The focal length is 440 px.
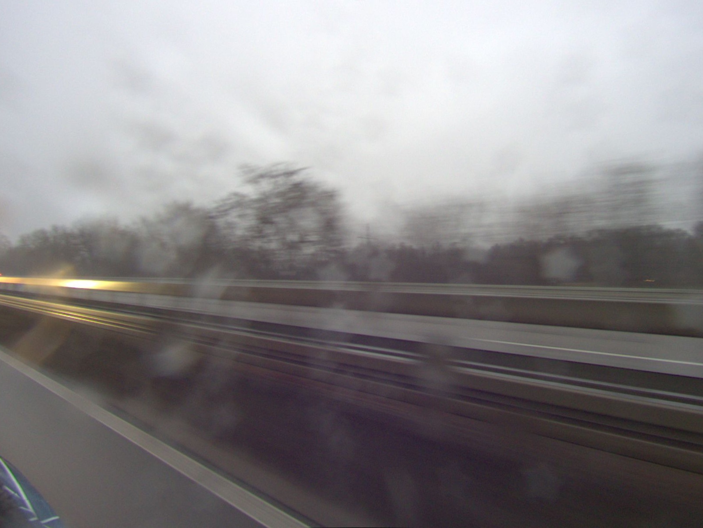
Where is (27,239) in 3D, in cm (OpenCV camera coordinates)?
(-5014, -372, 6928)

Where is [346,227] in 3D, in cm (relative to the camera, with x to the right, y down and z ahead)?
(-32, -221, 2749)

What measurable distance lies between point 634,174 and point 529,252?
218 inches

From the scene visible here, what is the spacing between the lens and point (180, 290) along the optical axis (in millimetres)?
35364

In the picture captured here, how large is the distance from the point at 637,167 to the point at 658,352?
18.7m

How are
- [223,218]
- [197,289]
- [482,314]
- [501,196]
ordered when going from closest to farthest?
[482,314] < [501,196] < [223,218] < [197,289]

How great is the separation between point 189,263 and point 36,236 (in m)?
42.1

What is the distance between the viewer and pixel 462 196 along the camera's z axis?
22.7 m

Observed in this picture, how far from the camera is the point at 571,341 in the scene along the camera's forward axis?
2.64m

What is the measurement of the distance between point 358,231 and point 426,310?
78.7 ft

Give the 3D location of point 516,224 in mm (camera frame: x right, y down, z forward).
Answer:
(8068, -1887, 21277)

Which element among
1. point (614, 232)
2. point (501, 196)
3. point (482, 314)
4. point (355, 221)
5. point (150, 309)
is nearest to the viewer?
point (482, 314)

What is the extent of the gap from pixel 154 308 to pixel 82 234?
59058 millimetres

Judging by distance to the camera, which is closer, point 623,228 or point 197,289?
point 623,228

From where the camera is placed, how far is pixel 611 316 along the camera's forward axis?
2550 millimetres

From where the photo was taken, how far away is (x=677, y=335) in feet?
7.49

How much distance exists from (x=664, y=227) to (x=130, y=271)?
166ft

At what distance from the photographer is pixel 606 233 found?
17.9m

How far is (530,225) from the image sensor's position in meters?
21.2

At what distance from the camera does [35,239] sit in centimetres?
6941

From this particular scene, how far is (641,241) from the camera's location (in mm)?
17297

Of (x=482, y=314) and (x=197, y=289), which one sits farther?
(x=197, y=289)
